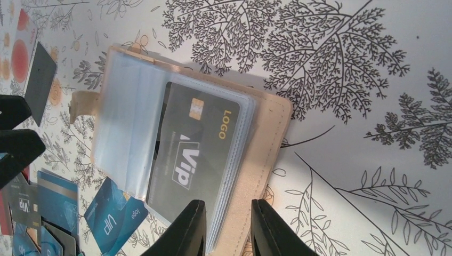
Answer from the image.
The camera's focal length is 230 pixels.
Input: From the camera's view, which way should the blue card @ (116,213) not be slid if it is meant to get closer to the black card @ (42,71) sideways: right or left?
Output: Right
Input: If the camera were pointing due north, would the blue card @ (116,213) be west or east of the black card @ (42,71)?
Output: East
